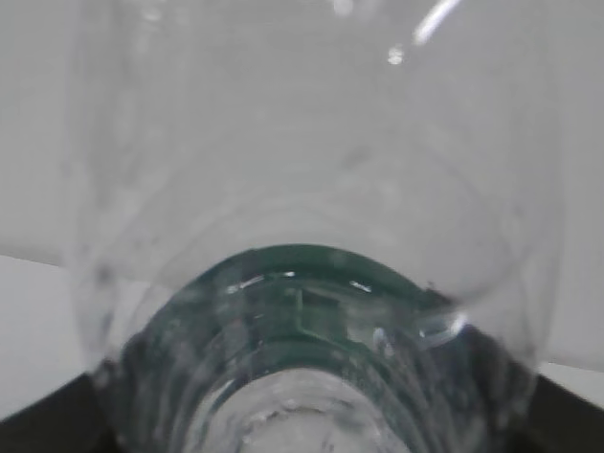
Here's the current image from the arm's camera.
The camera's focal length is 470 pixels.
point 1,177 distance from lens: 45 centimetres.
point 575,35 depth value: 37 centimetres.
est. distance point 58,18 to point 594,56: 44 centimetres.
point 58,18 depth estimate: 39 centimetres.
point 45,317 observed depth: 39 centimetres.
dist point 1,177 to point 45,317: 16 centimetres.
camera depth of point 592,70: 38 centimetres.
